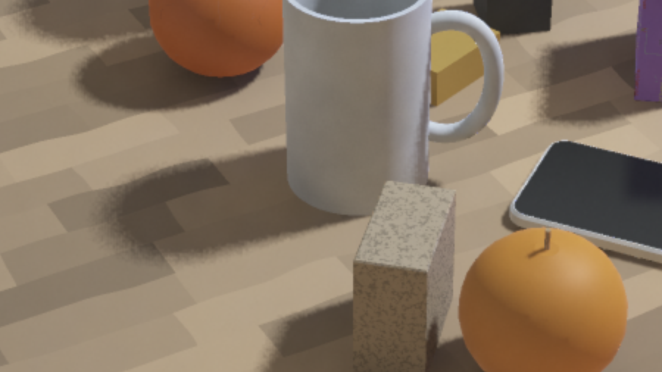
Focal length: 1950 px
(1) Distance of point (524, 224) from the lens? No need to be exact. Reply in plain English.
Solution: That's 96 centimetres.
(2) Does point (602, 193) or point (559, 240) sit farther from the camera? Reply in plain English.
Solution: Point (602, 193), I'd say.
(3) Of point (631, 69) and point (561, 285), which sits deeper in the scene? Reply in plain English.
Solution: Point (631, 69) is farther.
